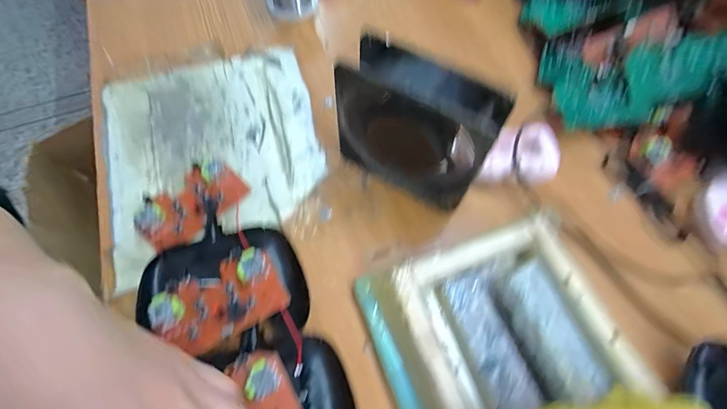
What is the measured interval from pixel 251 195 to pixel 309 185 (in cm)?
5.4

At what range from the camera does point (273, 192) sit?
321mm

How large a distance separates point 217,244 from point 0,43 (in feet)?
6.114

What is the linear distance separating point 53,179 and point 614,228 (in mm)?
1120

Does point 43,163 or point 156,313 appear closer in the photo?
point 156,313

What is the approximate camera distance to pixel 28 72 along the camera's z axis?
131.8 centimetres

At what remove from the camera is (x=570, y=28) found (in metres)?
0.385

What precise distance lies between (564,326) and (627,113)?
0.779 feet

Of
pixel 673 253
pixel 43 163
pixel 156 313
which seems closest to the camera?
pixel 156 313

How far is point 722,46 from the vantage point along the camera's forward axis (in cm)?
36.7

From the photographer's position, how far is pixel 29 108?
1264 millimetres

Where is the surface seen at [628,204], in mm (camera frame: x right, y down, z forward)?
(249, 0, 328)

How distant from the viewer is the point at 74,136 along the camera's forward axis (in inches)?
31.91

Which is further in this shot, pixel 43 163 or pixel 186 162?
pixel 43 163

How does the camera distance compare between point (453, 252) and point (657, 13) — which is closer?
point (453, 252)

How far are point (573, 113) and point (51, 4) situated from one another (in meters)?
2.059

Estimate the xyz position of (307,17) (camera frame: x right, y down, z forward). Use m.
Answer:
(-0.069, -0.230, 0.429)

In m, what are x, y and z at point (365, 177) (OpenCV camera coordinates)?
(0.002, -0.026, 0.331)

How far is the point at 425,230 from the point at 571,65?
0.250 m

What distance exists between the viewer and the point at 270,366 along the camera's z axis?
9.46 inches

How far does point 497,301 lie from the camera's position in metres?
0.261

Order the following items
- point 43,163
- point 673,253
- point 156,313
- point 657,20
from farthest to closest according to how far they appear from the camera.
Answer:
point 43,163 > point 657,20 > point 673,253 > point 156,313

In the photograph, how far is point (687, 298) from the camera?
290 mm
